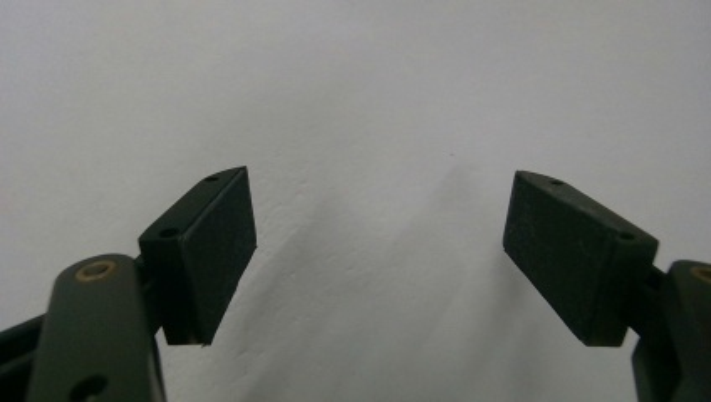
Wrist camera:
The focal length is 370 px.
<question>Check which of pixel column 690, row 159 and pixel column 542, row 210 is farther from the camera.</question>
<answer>Looks like pixel column 690, row 159.</answer>
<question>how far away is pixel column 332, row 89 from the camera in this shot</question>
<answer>Roughly 14.6 cm.</answer>
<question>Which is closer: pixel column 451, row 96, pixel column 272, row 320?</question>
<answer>Pixel column 272, row 320 is closer to the camera.</answer>
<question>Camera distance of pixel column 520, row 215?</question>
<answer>It's 9.5 cm away.</answer>
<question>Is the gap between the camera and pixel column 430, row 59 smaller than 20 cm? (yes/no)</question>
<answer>Yes</answer>
